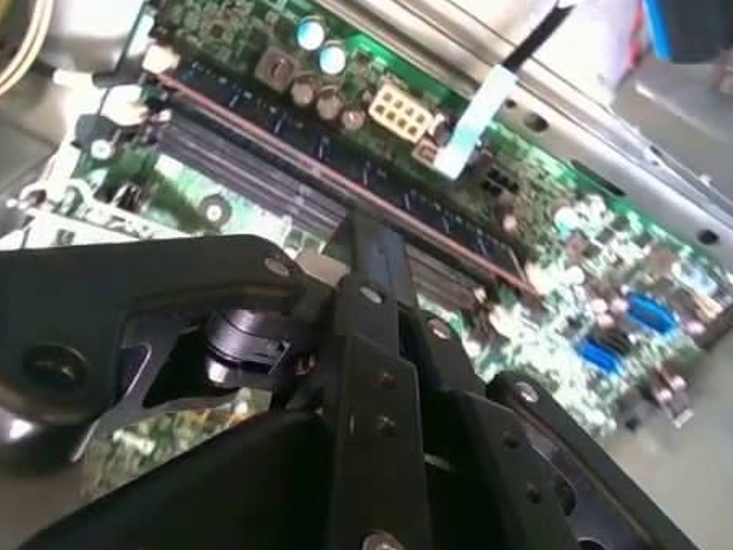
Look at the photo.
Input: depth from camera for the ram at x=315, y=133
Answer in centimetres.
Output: I'd say 20.0 centimetres.
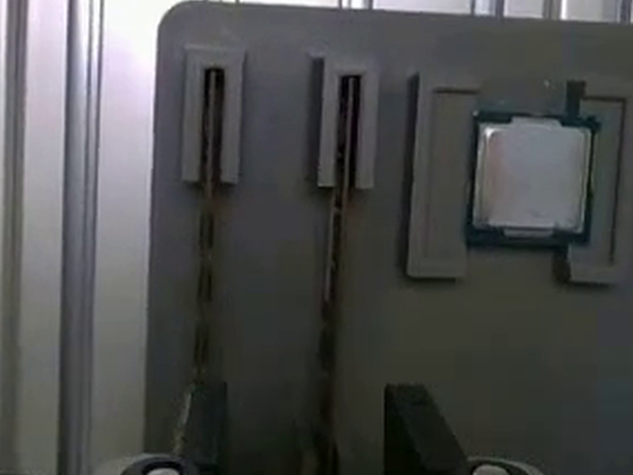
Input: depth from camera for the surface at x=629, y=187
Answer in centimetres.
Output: I'd say 25.5 centimetres.
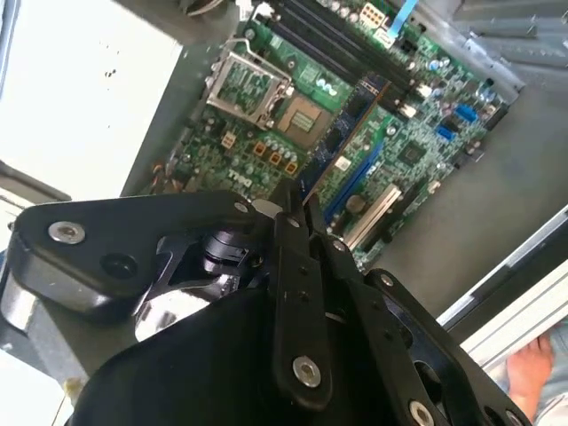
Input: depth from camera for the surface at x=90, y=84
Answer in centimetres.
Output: I'd say 18.8 centimetres.
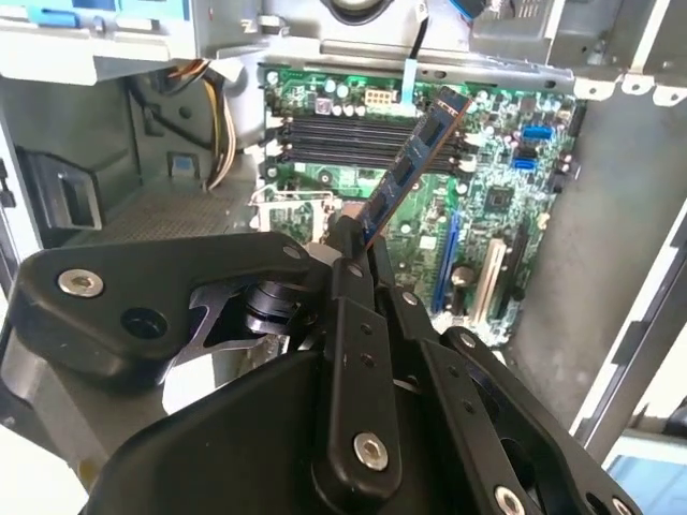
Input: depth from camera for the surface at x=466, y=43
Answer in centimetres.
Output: I'd say 31.4 centimetres.
